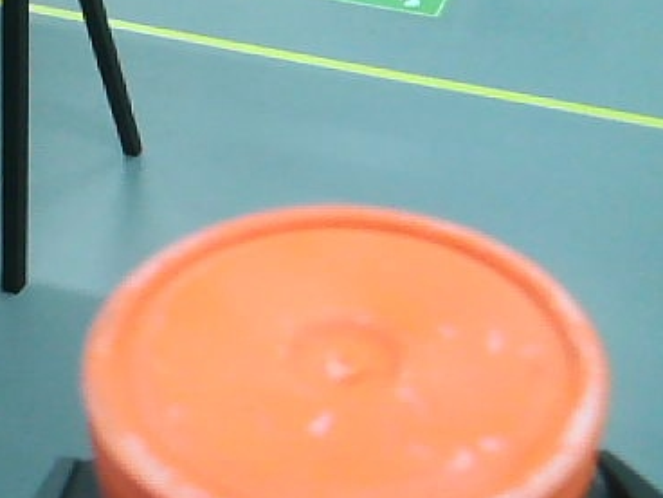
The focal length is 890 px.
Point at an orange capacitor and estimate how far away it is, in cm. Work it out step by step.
Pixel: (343, 410)
Edge pixels: (96, 470), (595, 470)
Span in the image = 595 - 96 = 499 px
True span ≈ 4.5 cm
Depth = focal length * true span / span in the image = 890 * 4.5 / 499 = 8.0 cm
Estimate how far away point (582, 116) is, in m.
2.310
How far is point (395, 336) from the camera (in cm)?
8.9
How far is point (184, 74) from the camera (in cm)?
241.9
